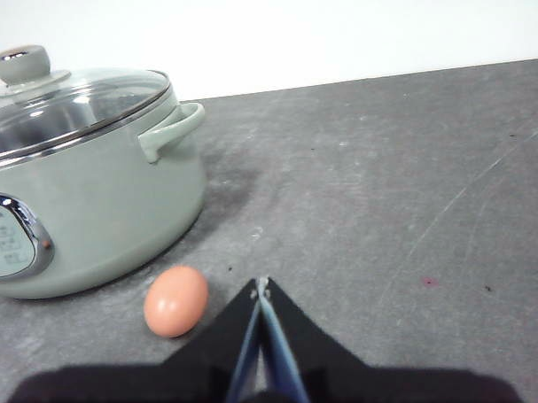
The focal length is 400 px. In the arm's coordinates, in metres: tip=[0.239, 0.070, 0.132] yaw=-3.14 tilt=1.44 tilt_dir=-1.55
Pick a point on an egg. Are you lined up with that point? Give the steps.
Egg: at (176, 297)
Where the gripper would land, going straight down: below the picture
Error right in the picture ≈ -0.074 m
Error up in the picture ≈ 0.111 m
Picture right, in the arm's axes = (cos(yaw), sin(yaw)) = (cos(-3.14), sin(-3.14)) = (-1.000, -0.002)
Picture up, in the arm's axes = (-sin(yaw), cos(yaw)) = (0.002, -1.000)
Move = error right × picture right + error up × picture up = -0.074 × (-1.000, -0.002) + 0.111 × (0.002, -1.000) = (0.074, -0.111) m
Target = tip + move = (0.239, 0.070) + (0.074, -0.111) = (0.313, -0.041) m
Length of the move = √(0.074² + (-0.111)²) = 0.133 m
Lined up (within 0.02 m)? 0.133 ≥ 0.02, so no
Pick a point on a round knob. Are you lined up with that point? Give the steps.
Round knob: at (19, 65)
Where the gripper would land, going straight down: below the picture
Error right in the picture ≈ -0.194 m
Error up in the picture ≈ 0.244 m
Picture right, in the arm's axes = (cos(yaw), sin(yaw)) = (cos(-3.14), sin(-3.14)) = (-1.000, -0.002)
Picture up, in the arm's axes = (-sin(yaw), cos(yaw)) = (0.002, -1.000)
Move = error right × picture right + error up × picture up = -0.194 × (-1.000, -0.002) + 0.244 × (0.002, -1.000) = (0.194, -0.244) m
Target = tip + move = (0.239, 0.070) + (0.194, -0.244) = (0.433, -0.174) m
Length of the move = √(0.194² + (-0.244)²) = 0.312 m
Lined up (within 0.02 m)? 0.312 ≥ 0.02, so no
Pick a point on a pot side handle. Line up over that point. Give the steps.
Pot side handle: at (162, 136)
Where the gripper would land, going straight down: below the picture
Error right in the picture ≈ -0.080 m
Error up in the picture ≈ 0.200 m
Picture right, in the arm's axes = (cos(yaw), sin(yaw)) = (cos(-3.14), sin(-3.14)) = (-1.000, -0.002)
Picture up, in the arm's axes = (-sin(yaw), cos(yaw)) = (0.002, -1.000)
Move = error right × picture right + error up × picture up = -0.080 × (-1.000, -0.002) + 0.200 × (0.002, -1.000) = (0.080, -0.200) m
Target = tip + move = (0.239, 0.070) + (0.080, -0.200) = (0.319, -0.130) m
Length of the move = √(0.080² + (-0.200)²) = 0.215 m
Lined up before the move (within 0.02 m)? 0.215 ≥ 0.02, so no
